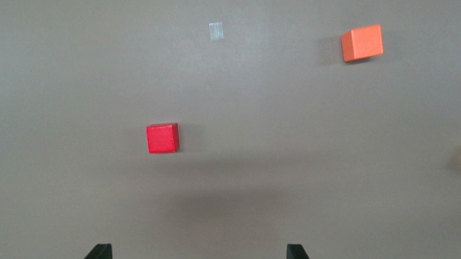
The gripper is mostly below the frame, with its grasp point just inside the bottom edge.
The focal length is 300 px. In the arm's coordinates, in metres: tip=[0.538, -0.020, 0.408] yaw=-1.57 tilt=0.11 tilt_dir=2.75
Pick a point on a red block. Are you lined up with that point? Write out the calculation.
Red block: at (163, 136)
Where the gripper would land: (222, 131)
Offset right in the image ≈ -0.101 m
Offset up in the image ≈ 0.003 m
Image right, in the arm's axes = (cos(yaw), sin(yaw)) = (cos(-1.57), sin(-1.57)) = (0.001, -1.000)
Image up, in the arm's axes = (-sin(yaw), cos(yaw)) = (1.000, 0.001)
Move = offset right × image right + offset up × image up = -0.101 × (0.001, -1.000) + 0.003 × (1.000, 0.001) = (0.003, 0.101) m
Goal = tip + move = (0.538, -0.020) + (0.003, 0.101) = (0.541, 0.081) m
Distance to move = √(0.003² + 0.101²) = 0.101 m
Lined up (within 0.02 m)? 0.101 ≥ 0.02, so no
